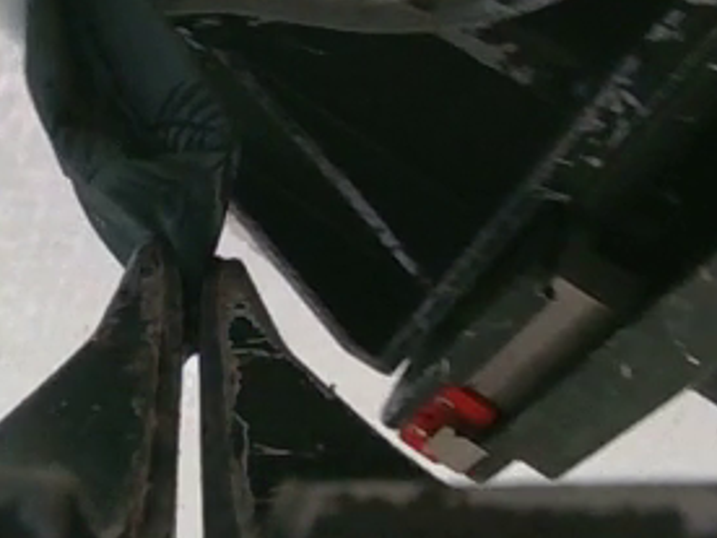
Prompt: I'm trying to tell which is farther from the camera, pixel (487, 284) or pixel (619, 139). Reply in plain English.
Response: Ranking pixel (487, 284) and pixel (619, 139) by depth, the farther comes out as pixel (487, 284).

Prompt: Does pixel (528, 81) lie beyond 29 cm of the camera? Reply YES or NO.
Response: NO

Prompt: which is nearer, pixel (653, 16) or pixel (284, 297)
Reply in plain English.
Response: Weighing pixel (653, 16) against pixel (284, 297) for camera distance, the nearer is pixel (653, 16).

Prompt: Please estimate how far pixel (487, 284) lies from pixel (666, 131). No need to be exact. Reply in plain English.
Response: The actual distance between pixel (487, 284) and pixel (666, 131) is close to 3 cm.

